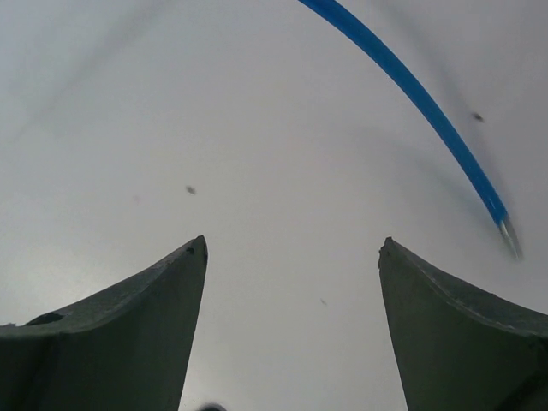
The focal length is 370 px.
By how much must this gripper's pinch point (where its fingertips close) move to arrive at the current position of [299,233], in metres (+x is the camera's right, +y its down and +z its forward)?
(0.014, 0.007, 0.168)

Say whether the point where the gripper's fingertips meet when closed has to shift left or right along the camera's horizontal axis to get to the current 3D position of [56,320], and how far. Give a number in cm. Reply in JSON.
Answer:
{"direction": "left", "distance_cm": 5.1}

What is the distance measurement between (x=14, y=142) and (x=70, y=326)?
35.6 cm

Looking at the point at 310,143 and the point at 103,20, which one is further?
the point at 103,20

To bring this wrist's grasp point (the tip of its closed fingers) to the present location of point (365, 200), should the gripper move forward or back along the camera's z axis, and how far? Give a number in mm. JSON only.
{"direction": "forward", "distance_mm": 168}

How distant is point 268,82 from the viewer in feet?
1.122

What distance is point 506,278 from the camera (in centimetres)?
29.7

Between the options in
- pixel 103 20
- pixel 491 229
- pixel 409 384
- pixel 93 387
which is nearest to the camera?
pixel 93 387

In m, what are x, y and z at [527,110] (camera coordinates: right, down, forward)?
(0.231, -0.087, 0.319)

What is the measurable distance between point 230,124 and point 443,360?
28.8 cm

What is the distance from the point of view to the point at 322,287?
309 mm

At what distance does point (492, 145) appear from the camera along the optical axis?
0.316 m

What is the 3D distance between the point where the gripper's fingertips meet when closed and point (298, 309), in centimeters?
17.3

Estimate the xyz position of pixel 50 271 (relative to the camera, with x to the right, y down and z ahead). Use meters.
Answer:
(-0.193, 0.057, 0.331)

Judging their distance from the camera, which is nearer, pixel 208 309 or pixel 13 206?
pixel 208 309

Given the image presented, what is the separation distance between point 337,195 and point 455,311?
244mm

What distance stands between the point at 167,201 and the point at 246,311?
118 mm

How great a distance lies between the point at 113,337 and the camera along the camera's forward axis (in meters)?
0.075

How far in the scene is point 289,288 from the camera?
1.020ft

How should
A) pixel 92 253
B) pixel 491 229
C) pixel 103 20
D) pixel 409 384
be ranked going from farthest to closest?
1. pixel 103 20
2. pixel 92 253
3. pixel 491 229
4. pixel 409 384

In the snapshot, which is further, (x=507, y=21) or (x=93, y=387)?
(x=507, y=21)

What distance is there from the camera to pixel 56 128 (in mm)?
351

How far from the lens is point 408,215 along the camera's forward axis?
31.2cm

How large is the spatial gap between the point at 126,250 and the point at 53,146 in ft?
0.396

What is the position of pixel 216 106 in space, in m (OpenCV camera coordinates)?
(-0.052, -0.091, 0.342)

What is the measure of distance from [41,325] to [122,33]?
1.181 feet

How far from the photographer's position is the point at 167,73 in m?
0.351
